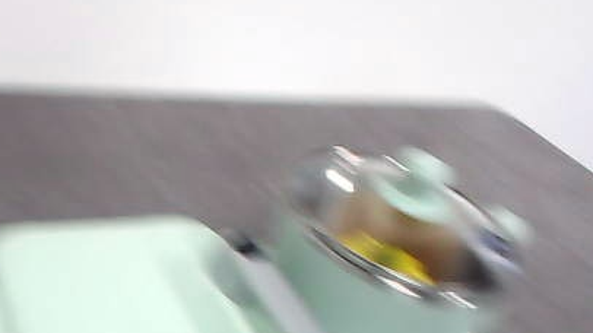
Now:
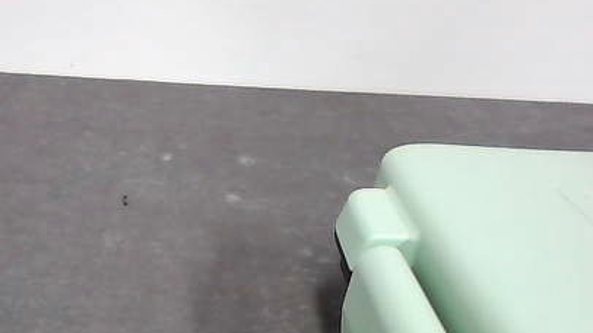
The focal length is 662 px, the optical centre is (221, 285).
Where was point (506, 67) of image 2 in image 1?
[136, 60]
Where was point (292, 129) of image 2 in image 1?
out of view
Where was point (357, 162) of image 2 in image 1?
[0, 182]
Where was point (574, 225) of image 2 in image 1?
[115, 309]
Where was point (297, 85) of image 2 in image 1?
out of view
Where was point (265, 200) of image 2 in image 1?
out of view
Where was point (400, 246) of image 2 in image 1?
out of view
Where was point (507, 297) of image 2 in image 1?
out of view
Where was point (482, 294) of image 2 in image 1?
out of view
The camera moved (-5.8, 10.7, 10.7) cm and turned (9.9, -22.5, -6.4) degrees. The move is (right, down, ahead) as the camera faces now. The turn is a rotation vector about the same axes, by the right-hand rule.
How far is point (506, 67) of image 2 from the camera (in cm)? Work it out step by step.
In image 1: (136, 60)
Lens distortion: small
Corrected for the turn = (136, 60) rotated by (-9.9, 22.5, 6.4) degrees = (418, 184)
Parallax in y = 184 - 67 = 117 px
Pixels from centre = 184 - 285 = -101 px
Depth = (focal length * move down - pixels from centre * move ahead) / parallax = (662 * 10.7 - (-101) * 10.7) / 117 = (7083.4 - (-1080.7)) / 117 = 8164.1 / 117 = 69.8 cm
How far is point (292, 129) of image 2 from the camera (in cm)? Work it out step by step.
In image 1: out of view, so can't triangulate
Depth by eye ≈ 59.7 cm
